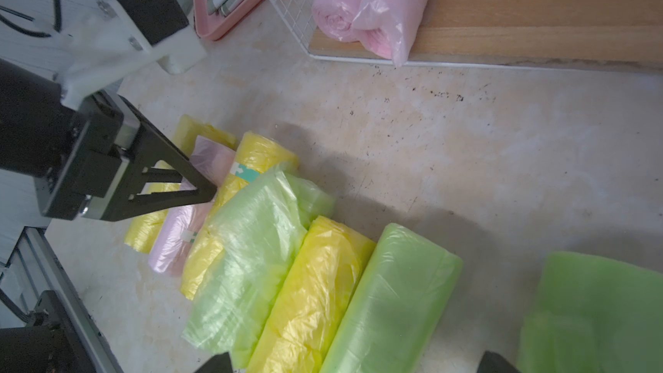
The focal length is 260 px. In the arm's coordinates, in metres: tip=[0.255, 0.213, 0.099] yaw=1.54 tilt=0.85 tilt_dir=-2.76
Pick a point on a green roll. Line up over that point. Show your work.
Green roll: pixel (384, 318)
Going straight down, the gripper lands at: (396, 341)
Gap right in the image ≈ -0.005 m
Gap up in the image ≈ 0.011 m
Image right, in the arm's axes = (cos(yaw), sin(yaw)) = (cos(1.54), sin(1.54)) = (0.031, 1.000)
Image up, in the arm's axes = (-sin(yaw), cos(yaw)) = (-1.000, 0.031)
Move = gap right · image right + gap up · image up = -0.005 · (0.031, 1.000) + 0.011 · (-1.000, 0.031) = (-0.011, -0.005) m
Target = tip + move = (0.255, 0.213) + (-0.011, -0.005) = (0.244, 0.208) m
Length of the move = √((-0.011)² + (-0.005)²) = 0.012 m
Lined up before moving (within 0.02 m)? 0.012 < 0.02, so yes
